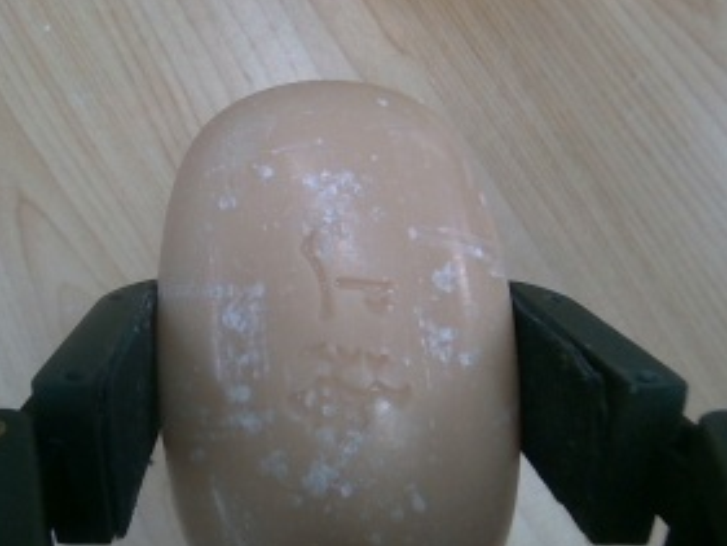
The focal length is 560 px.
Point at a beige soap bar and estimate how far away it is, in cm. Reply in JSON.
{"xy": [337, 355], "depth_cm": 6.8}
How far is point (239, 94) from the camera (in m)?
0.18
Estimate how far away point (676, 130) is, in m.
0.17
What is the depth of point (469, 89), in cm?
17.8
